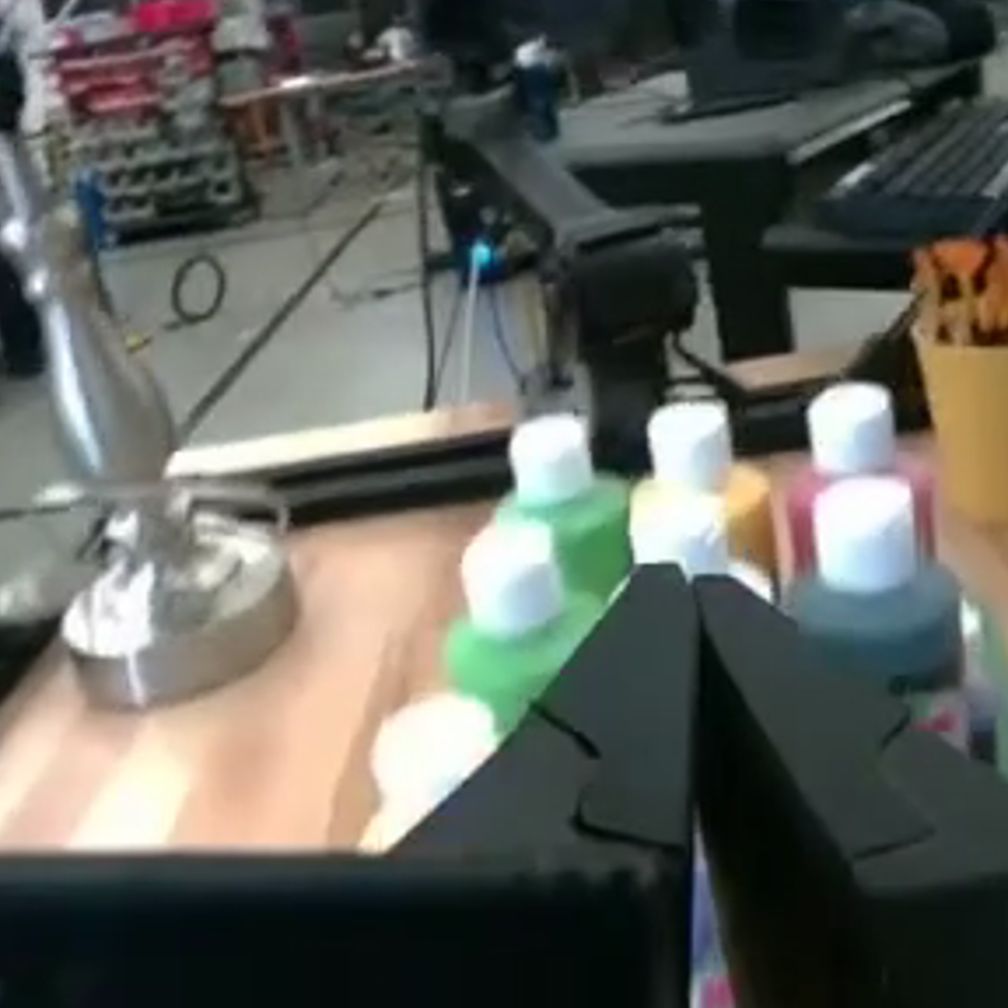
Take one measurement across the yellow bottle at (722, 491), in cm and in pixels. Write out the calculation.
Real span ≈ 4.8 cm
Endpoints: (635, 491), (771, 491)
Span in the image = 771 - 635 = 136 px
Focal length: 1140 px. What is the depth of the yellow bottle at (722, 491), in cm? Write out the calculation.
Depth = focal length · real span / span in the image = 1140 · 4.8 / 136 = 40.2 cm
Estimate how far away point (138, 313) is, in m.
4.72
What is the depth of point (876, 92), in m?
1.14
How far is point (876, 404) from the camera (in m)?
0.38
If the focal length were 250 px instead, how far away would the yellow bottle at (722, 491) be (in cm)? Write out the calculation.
Depth = focal length · real span / span in the image = 250 · 4.8 / 136 = 8.8 cm
